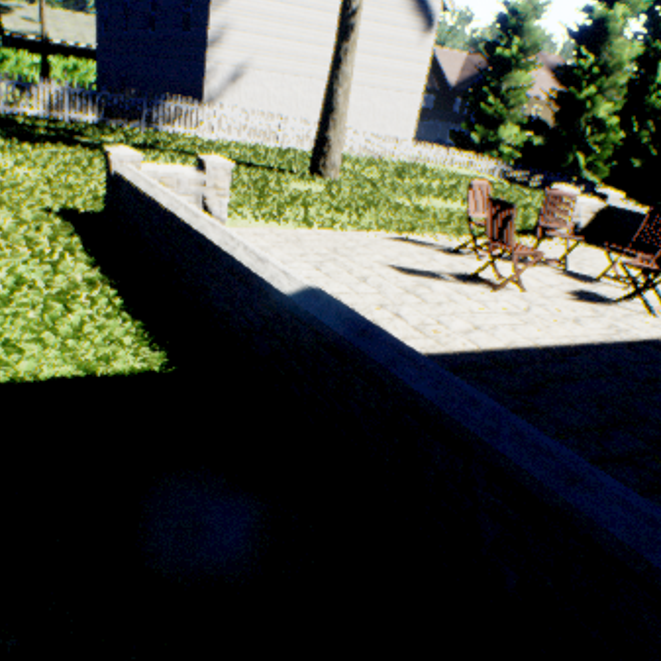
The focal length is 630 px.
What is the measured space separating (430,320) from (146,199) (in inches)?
138

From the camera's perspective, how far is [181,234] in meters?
6.29

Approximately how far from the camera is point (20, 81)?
20.6 metres

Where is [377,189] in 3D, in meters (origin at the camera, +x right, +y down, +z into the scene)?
(1.16, -3.66, 17.26)

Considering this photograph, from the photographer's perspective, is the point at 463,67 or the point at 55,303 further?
the point at 463,67

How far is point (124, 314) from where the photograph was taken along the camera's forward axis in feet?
18.5

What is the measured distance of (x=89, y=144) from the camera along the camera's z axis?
17.2 meters

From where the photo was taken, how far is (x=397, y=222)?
12611 millimetres

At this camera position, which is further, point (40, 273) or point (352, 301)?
point (352, 301)

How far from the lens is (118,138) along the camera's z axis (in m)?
19.5

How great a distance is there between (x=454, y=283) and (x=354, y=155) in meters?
18.7

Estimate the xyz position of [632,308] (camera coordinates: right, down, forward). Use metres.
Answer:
(4.00, -0.25, 9.02)

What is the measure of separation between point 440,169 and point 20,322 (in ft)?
78.4

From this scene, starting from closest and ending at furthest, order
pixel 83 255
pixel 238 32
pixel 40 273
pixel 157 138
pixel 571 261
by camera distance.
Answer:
1. pixel 40 273
2. pixel 83 255
3. pixel 571 261
4. pixel 157 138
5. pixel 238 32

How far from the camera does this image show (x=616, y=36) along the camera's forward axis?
32947 mm

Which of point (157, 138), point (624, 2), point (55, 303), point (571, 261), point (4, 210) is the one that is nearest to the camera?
point (55, 303)

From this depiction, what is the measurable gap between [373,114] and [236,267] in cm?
2538

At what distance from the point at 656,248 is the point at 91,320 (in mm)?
8452

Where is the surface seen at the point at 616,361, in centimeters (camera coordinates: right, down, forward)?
(287, 35, 675)

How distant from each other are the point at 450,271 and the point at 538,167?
27591 millimetres

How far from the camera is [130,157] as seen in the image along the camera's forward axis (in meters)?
8.55

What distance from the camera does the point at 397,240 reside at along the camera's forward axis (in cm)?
1097

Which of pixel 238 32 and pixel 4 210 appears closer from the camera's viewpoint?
pixel 4 210
